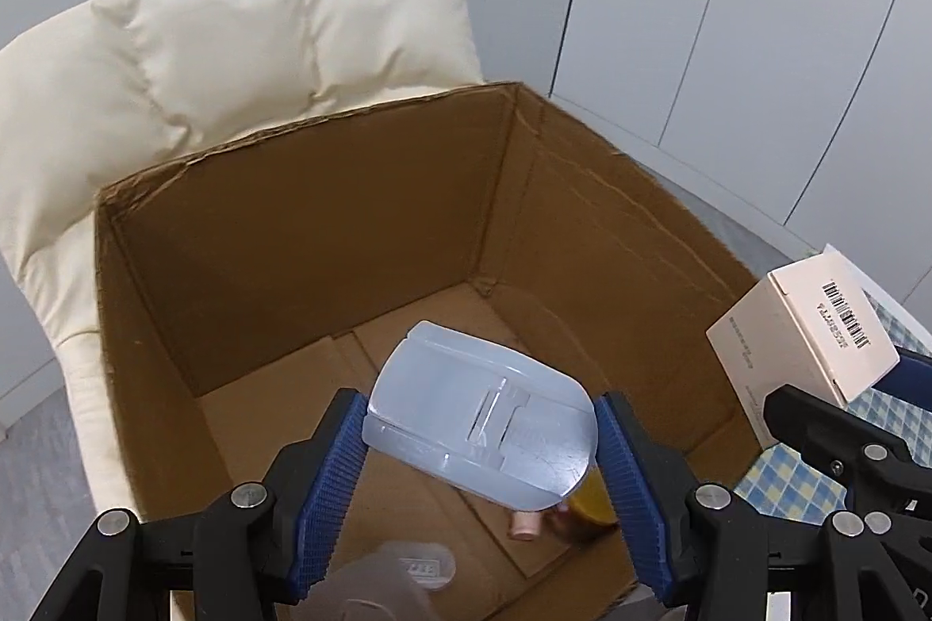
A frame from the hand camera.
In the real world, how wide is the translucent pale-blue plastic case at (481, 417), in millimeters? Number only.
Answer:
36
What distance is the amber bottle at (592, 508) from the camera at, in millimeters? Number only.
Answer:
298
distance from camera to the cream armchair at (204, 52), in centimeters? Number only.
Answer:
33.9
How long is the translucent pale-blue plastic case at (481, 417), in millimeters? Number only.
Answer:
57
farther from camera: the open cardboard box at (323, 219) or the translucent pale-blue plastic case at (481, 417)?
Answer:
open cardboard box
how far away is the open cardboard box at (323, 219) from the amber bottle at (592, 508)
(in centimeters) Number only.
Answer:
26.8
